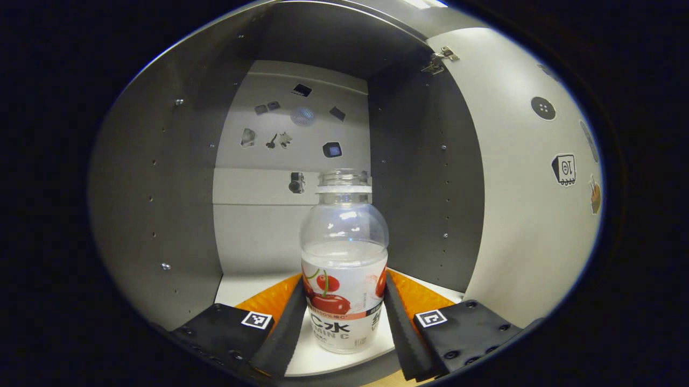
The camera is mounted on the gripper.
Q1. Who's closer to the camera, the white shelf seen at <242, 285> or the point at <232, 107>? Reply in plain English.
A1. Of the two, the white shelf seen at <242, 285> and the point at <232, 107>, the one nearest the camera is the white shelf seen at <242, 285>.

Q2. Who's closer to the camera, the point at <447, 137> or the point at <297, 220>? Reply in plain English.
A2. Of the two, the point at <447, 137> and the point at <297, 220>, the one nearest the camera is the point at <447, 137>.

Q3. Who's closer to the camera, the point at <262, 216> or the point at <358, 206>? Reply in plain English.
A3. Of the two, the point at <262, 216> and the point at <358, 206>, the one nearest the camera is the point at <358, 206>.

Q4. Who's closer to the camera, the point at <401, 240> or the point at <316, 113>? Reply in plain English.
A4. Of the two, the point at <401, 240> and the point at <316, 113>, the one nearest the camera is the point at <401, 240>.

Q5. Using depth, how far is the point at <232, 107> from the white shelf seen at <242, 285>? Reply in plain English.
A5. The estimated distance from the white shelf seen at <242, 285> to the point at <232, 107> is 16.4 in.

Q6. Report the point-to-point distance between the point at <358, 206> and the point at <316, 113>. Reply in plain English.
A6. The straight-line distance between the point at <358, 206> and the point at <316, 113> is 13.8 in.

